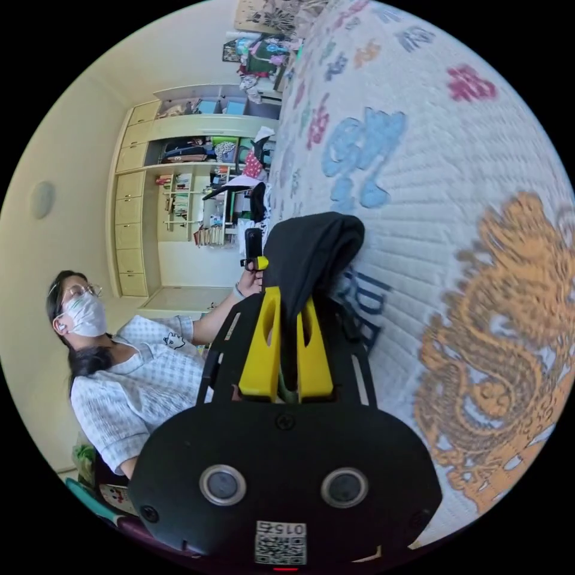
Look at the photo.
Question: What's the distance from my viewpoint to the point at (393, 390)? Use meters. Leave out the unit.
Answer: 0.111

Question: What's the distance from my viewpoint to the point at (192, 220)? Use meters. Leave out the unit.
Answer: 2.596

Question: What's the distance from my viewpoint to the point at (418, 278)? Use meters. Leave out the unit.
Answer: 0.098

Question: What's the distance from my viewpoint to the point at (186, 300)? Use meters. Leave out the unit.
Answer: 2.587

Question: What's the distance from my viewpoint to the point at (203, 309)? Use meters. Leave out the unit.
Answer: 2.470

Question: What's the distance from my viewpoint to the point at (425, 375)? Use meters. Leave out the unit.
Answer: 0.086

